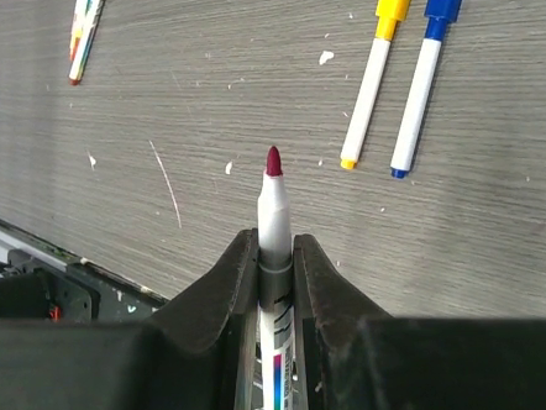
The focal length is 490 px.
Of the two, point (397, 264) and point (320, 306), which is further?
point (397, 264)

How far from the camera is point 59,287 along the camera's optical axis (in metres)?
0.501

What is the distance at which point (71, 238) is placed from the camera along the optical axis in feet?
1.666

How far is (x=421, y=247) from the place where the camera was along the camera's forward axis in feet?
0.833

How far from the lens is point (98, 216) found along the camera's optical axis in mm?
469

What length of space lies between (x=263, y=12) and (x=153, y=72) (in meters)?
0.124

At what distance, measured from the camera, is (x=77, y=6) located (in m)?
0.458

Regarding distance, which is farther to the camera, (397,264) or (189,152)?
(189,152)

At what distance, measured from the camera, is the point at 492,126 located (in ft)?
0.740

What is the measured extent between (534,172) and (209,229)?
0.737 feet

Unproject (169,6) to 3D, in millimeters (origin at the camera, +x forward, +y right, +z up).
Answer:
(377, -81, 156)

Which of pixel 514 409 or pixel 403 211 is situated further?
pixel 403 211

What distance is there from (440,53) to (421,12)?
2.5 centimetres

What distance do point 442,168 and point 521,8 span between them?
8.2 centimetres

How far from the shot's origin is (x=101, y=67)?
1.467 ft

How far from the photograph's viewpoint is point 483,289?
23.4 centimetres

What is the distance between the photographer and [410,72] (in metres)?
0.250

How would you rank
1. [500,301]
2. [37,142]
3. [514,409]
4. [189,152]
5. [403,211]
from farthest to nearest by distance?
[37,142] > [189,152] > [403,211] > [500,301] > [514,409]

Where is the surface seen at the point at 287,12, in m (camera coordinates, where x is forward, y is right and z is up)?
(0.301, 0.009, 0.121)

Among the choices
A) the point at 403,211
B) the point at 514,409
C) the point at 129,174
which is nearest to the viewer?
the point at 514,409

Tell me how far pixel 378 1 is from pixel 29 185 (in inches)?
18.46

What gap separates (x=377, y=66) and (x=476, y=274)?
0.118m

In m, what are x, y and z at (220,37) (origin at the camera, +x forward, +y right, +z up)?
(0.342, -0.037, 0.119)
